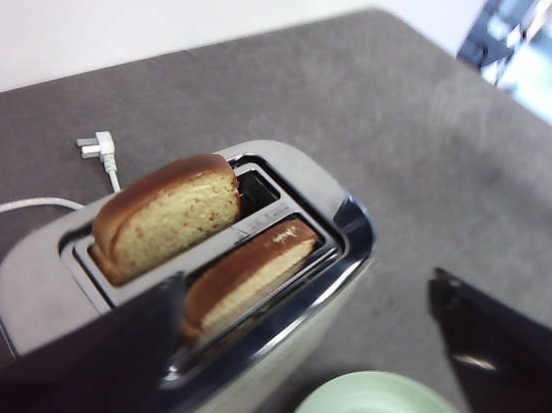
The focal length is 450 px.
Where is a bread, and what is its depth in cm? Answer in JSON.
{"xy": [180, 204], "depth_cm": 30.9}
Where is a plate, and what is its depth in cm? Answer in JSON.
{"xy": [363, 402], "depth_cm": 45.4}
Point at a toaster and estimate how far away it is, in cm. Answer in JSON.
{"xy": [51, 288], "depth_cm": 27.8}
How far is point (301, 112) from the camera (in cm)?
73.8
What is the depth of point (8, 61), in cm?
58.4
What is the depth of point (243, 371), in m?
0.279
